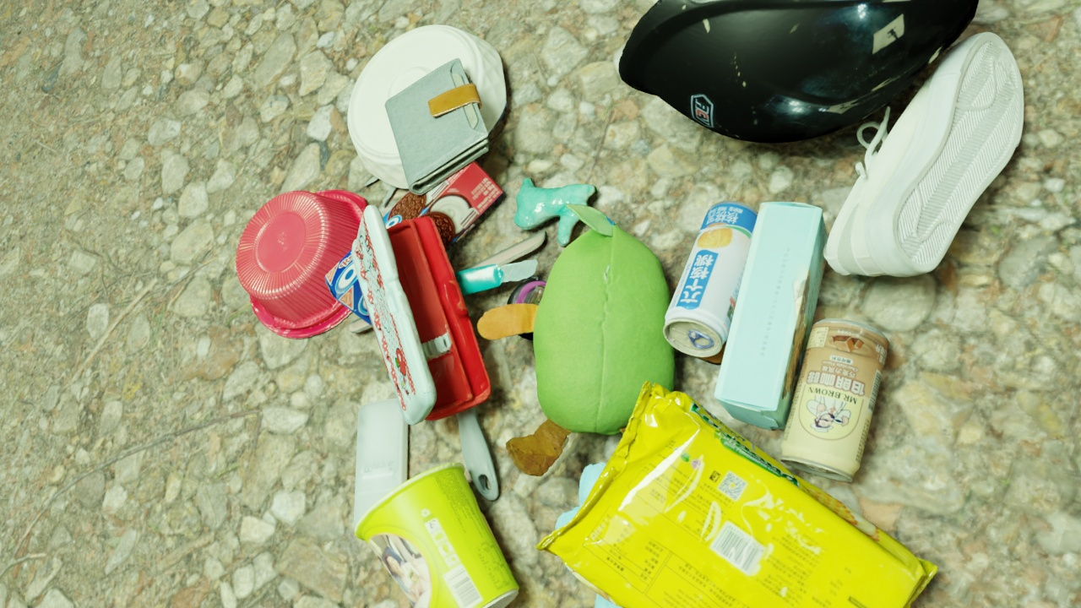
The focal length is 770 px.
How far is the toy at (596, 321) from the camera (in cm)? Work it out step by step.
Opposite edges: (566, 204), (564, 446)
Actual size ≈ 21.2 cm
Size in the image = √((566 - 564)² + (446 - 204)²) = 242 px
Distance = focal length × actual size / size in the image = 770 × 21.2 / 242 = 67.5 cm
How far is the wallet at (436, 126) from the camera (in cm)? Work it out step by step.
Opposite edges: (397, 148), (479, 96)
Actual size ≈ 10.2 cm
Size in the image = √((479 - 397)² + (148 - 96)²) = 97 px
Distance = focal length × actual size / size in the image = 770 × 10.2 / 97 = 81.0 cm
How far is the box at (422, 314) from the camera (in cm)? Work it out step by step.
Opposite edges: (369, 205), (440, 418)
Actual size ≈ 20.8 cm
Size in the image = √((440 - 369)² + (418 - 205)²) = 225 px
Distance = focal length × actual size / size in the image = 770 × 20.8 / 225 = 71.2 cm
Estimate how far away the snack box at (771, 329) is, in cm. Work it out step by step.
Opposite edges: (799, 203), (748, 423)
Actual size ≈ 18.5 cm
Size in the image = √((799 - 748)² + (423 - 203)²) = 226 px
Distance = focal length × actual size / size in the image = 770 × 18.5 / 226 = 63.0 cm
